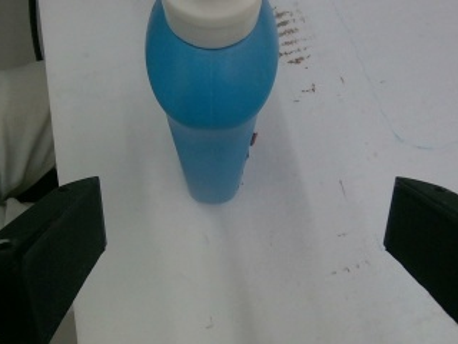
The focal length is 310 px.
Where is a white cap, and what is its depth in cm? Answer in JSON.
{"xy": [211, 23], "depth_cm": 9.0}
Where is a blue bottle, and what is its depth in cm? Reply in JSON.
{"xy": [212, 46], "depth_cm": 9.9}
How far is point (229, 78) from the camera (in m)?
0.106
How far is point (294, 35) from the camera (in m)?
0.311
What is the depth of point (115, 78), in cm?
29.7
